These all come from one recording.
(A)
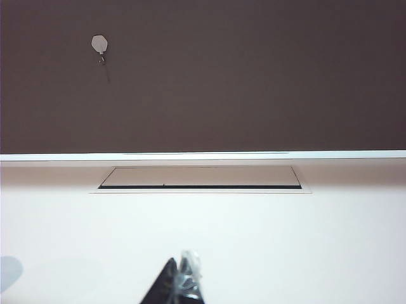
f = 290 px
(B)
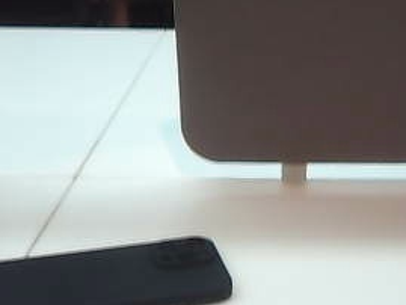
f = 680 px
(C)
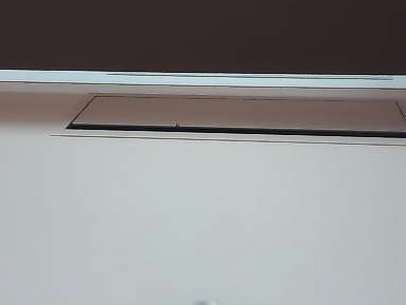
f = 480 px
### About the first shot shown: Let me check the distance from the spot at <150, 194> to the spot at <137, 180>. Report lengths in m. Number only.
0.067

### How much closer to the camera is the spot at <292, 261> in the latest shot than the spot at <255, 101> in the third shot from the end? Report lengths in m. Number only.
0.244

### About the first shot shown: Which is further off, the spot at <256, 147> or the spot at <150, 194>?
spot at <256, 147>

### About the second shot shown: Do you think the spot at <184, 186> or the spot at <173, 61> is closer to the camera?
spot at <184, 186>

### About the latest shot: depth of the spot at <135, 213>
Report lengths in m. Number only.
0.391

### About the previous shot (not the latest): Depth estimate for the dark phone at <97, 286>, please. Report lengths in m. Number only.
0.444

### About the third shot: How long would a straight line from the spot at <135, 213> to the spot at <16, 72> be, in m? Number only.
0.363

